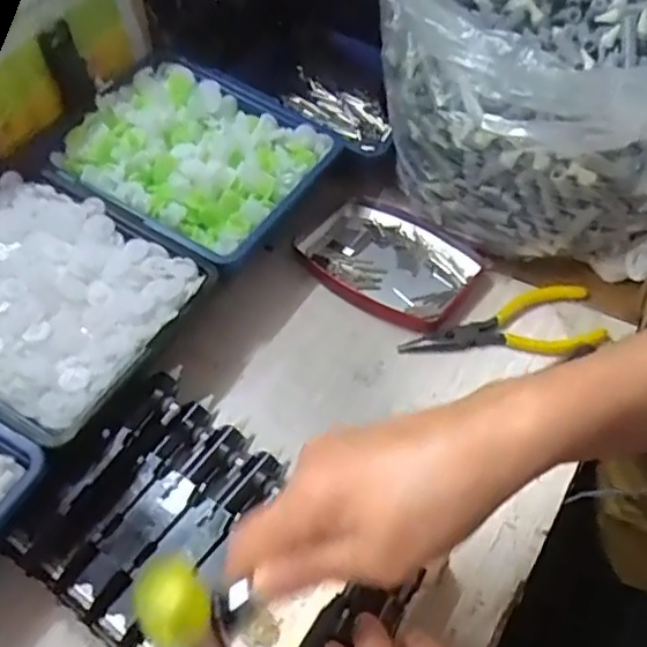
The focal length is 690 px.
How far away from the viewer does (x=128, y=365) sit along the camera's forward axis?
37.5cm

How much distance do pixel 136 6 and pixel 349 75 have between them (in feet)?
0.567

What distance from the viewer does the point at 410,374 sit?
0.426m

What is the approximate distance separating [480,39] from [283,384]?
0.226 metres

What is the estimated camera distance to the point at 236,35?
20.29 inches

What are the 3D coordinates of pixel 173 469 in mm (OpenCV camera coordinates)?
(-81, 79, 374)

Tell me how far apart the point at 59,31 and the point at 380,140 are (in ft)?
0.785

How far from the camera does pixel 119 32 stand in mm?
489

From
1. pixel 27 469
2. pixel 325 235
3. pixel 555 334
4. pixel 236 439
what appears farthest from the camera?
pixel 325 235

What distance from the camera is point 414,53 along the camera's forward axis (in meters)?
0.437

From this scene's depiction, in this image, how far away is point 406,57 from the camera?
1.460 ft

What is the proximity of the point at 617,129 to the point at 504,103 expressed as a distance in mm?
62

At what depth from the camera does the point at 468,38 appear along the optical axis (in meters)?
0.371

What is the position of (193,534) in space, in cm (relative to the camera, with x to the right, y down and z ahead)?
(-6.6, 10.7, 34.9)

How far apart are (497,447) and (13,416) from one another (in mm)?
243

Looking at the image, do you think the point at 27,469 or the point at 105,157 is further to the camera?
the point at 105,157

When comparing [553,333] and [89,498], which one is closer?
[89,498]

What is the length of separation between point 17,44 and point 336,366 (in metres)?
0.280

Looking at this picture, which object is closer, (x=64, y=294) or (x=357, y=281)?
(x=64, y=294)

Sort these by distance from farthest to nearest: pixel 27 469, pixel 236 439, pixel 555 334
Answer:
pixel 555 334, pixel 236 439, pixel 27 469

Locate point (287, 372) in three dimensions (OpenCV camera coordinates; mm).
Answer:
(-23, 31, 431)

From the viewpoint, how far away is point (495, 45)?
0.366 m

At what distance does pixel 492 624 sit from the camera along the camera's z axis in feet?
1.099
